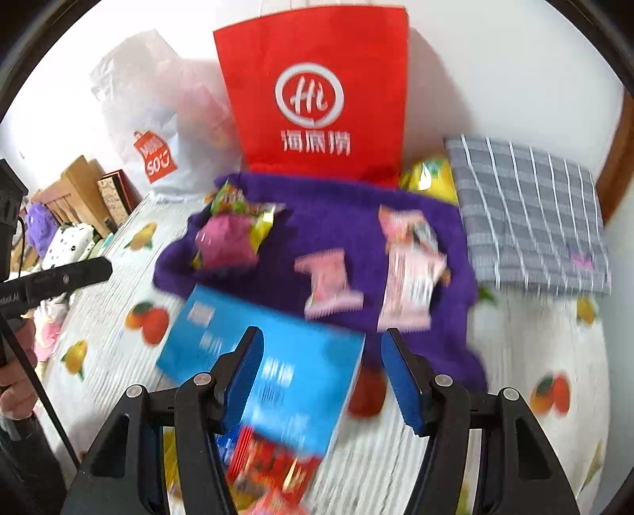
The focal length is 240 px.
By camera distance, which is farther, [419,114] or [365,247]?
[419,114]

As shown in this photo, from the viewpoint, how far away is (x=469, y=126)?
0.288 metres

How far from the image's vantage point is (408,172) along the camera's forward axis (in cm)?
30.9

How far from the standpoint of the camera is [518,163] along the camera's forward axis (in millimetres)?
254

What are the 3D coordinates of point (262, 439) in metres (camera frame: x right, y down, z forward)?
(-0.047, 0.133, 0.153)

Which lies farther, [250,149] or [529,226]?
[250,149]

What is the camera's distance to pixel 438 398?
68 mm

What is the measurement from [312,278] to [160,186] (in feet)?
1.082

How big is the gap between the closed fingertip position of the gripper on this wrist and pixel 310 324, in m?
0.047

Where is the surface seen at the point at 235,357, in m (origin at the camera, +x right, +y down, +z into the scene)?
(-0.035, 0.035, 0.088)

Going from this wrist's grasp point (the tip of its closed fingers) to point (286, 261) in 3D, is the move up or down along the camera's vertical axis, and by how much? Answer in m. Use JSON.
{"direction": "up", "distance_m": 0.045}

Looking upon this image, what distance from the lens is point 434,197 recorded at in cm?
28.2

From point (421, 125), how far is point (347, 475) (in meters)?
0.456

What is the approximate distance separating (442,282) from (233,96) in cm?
33.8

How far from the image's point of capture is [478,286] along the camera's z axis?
23.1cm

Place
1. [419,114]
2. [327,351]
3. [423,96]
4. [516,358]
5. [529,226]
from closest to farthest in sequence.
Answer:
1. [327,351]
2. [516,358]
3. [529,226]
4. [423,96]
5. [419,114]

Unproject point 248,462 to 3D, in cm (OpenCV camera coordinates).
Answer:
(-5.6, 14.8, 13.7)

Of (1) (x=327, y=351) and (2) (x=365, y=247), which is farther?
(2) (x=365, y=247)

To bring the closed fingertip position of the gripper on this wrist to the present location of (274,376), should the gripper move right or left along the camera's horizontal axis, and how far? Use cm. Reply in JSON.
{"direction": "left", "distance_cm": 3.3}

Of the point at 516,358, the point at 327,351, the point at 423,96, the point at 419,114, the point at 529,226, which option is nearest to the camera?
the point at 327,351

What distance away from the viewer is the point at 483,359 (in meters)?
0.191

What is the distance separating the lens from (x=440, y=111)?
288 millimetres

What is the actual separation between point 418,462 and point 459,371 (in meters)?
0.088

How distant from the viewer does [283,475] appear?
5.20 inches

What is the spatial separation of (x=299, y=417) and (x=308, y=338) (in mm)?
55

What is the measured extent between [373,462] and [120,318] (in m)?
0.344

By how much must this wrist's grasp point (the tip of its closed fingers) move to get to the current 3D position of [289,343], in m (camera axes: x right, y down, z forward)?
(-0.023, 0.015, 0.033)
